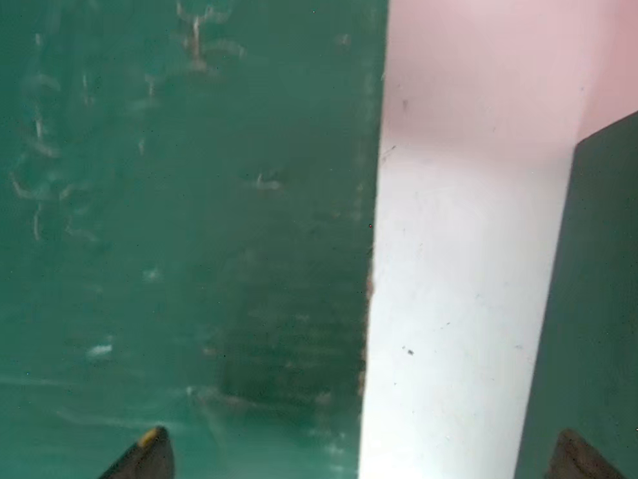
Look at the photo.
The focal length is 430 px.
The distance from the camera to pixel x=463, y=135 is 0.244 m.
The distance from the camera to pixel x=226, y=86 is 0.127 m.
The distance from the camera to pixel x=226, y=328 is 0.124 m.
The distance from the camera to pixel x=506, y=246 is 0.240 m.
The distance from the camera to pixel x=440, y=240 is 0.240 m.
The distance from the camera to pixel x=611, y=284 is 0.182 m.
